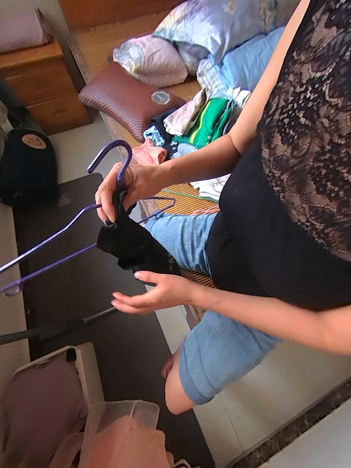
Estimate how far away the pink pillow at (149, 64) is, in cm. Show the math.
Opposite edges: (114, 49), (186, 78)
Real span ≈ 41.0 cm
Apparent span = √((186 − 114)² + (78 − 49)²) = 78 px
Focal length ≈ 170 px
Distance from the camera = focal length × real span ÷ apparent span = 170 × 41.0 ÷ 78 = 89.4 cm
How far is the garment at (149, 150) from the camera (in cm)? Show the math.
Opposite edges: (132, 151), (167, 151)
Real span ≈ 14.7 cm
Apparent span = 167 − 132 = 35 px
Distance from the camera = focal length × real span ÷ apparent span = 170 × 14.7 ÷ 35 = 71.4 cm
